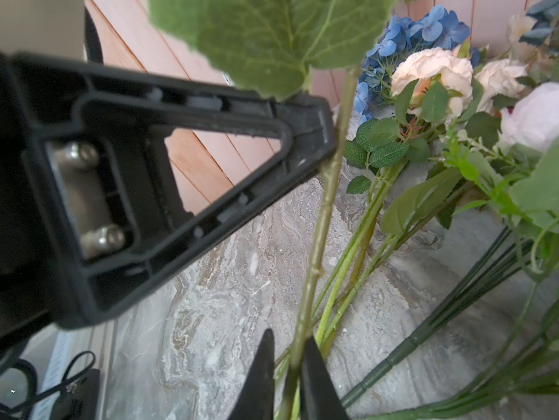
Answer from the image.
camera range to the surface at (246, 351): 26 centimetres
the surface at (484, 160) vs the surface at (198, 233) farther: The surface at (484, 160)
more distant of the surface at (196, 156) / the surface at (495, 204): The surface at (196, 156)
